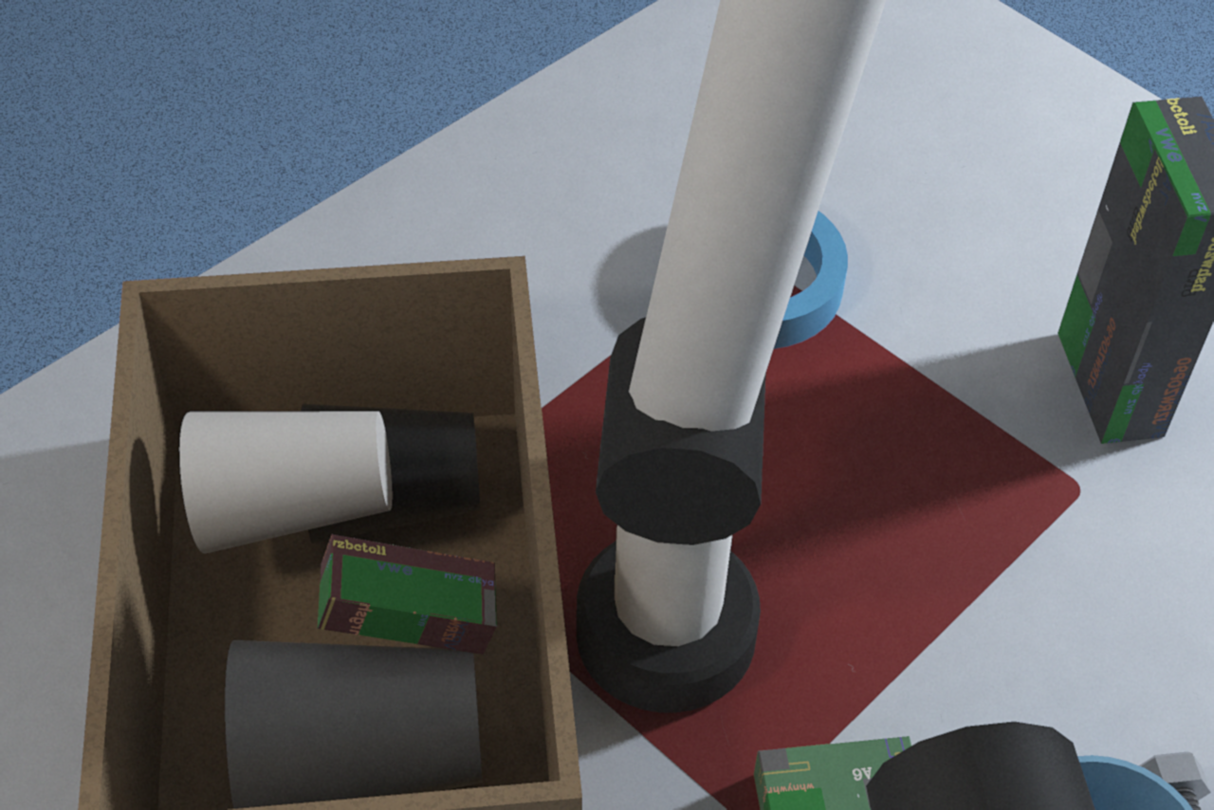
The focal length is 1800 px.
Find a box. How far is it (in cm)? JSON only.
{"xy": [1146, 273], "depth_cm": 90.9}
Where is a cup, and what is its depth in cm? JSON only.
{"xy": [348, 722], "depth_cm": 78.8}
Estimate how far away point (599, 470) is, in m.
0.755
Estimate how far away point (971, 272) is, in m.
1.072
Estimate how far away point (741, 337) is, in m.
0.689
